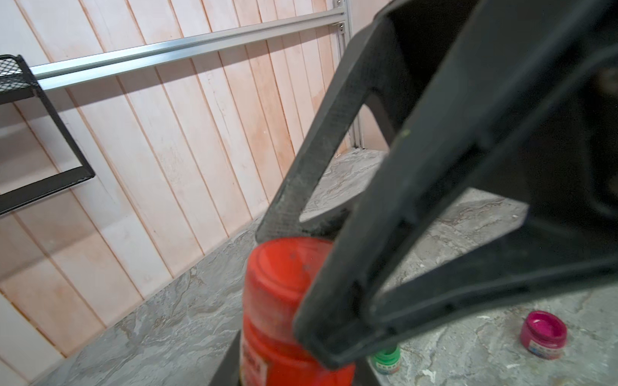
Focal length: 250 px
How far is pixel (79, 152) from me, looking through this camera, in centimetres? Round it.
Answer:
27 centimetres
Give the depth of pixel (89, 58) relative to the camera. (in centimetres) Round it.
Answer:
35 centimetres
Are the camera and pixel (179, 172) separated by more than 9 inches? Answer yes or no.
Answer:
yes
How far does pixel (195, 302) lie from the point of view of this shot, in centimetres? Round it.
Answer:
44 centimetres
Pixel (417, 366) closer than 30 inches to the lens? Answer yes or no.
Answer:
yes
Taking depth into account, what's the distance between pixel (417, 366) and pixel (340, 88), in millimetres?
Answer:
323 millimetres
